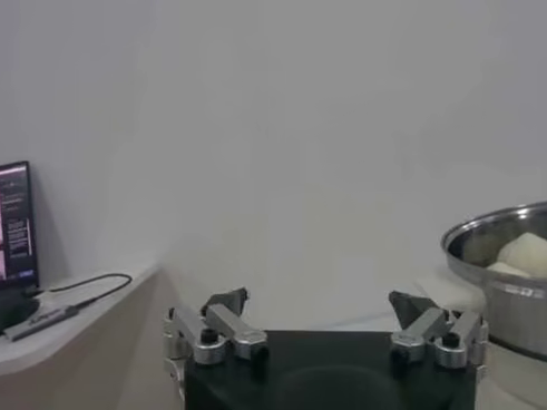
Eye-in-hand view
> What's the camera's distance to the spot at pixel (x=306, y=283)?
about 72.3 centimeters
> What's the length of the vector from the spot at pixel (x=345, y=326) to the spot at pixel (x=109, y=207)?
about 53.0 centimeters
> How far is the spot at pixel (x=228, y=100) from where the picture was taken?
about 71.9 centimeters
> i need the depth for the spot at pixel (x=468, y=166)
about 66.9 centimeters
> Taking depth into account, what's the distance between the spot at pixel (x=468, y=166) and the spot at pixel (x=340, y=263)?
about 30.7 centimeters
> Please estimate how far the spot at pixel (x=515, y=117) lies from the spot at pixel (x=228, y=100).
about 54.3 centimeters
